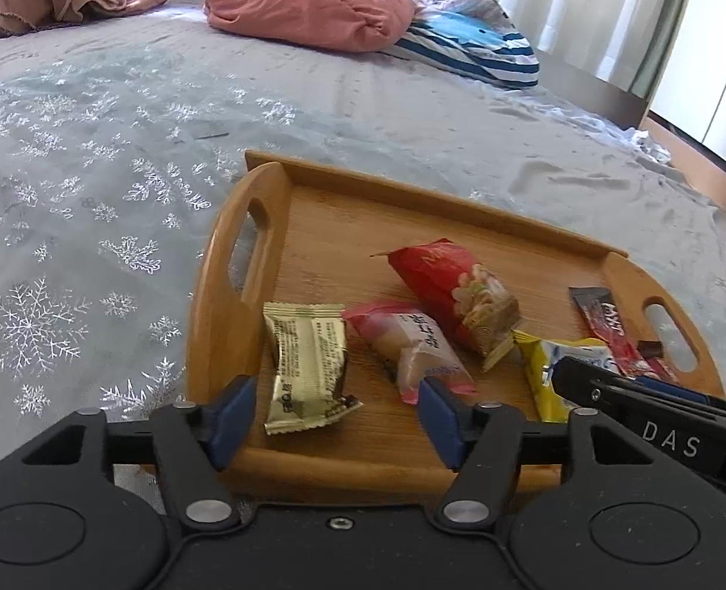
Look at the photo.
> Quick one: how much further out is the surface at (632, 288) than the grey snowflake bedspread at (20, 214)? Round it. Say it as you would aloud.
thirteen centimetres
> The surface at (647, 352): less than 70 centimetres from camera? Reply YES or NO.
YES
> From where the camera stands, is the pink pillow at (314, 11) or the pink-and-white packet at (411, 346) closer?
the pink-and-white packet
> Please tell me the depth of the surface at (93, 248) as seen from the camera. Round it. Say it as you would aloud.
twenty-two centimetres
> If I'm looking through this camera, how far away is the gold packet at (308, 364)? Round it. Say it as you would aloud.
nineteen centimetres
> distance camera the surface at (89, 251)
Round it. Say it as you would aloud.
twenty-two centimetres
> Check whether the distance from the camera to the surface at (4, 27) is below 25 centimetres. Reply YES or NO.
NO
